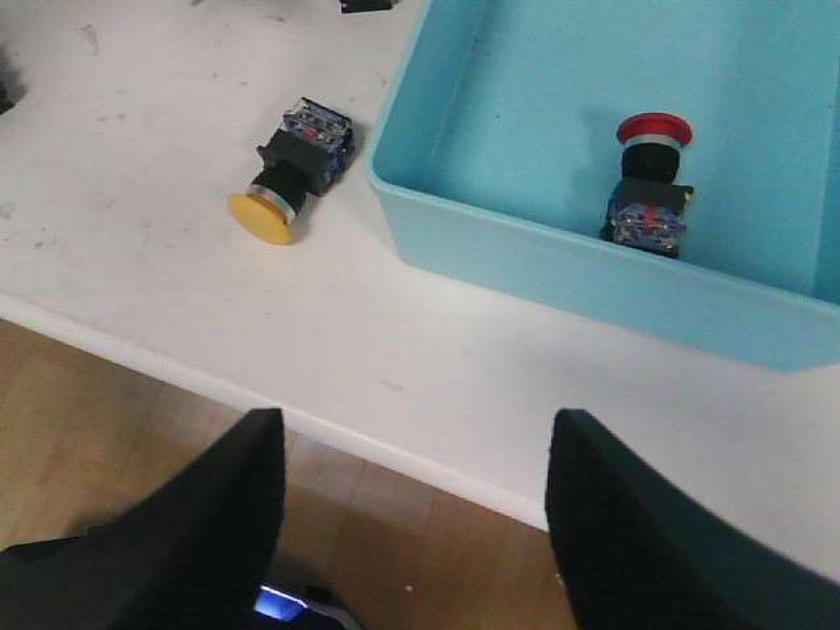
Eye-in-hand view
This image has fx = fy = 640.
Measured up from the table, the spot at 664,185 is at 4 cm.
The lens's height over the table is 34 cm.
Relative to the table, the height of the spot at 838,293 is 3 cm.
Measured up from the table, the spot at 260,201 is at 3 cm.
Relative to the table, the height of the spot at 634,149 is 3 cm.
